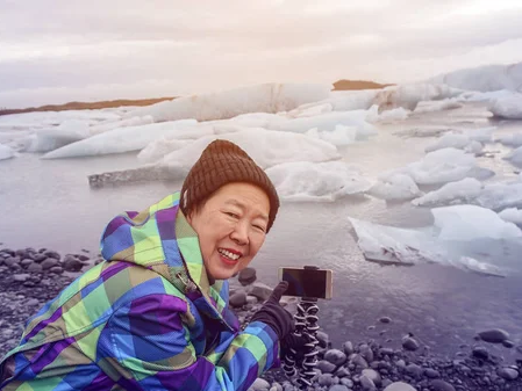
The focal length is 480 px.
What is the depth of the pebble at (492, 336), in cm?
205.3
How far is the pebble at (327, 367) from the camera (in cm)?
193.9
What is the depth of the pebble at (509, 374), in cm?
182.0
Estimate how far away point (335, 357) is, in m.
1.974
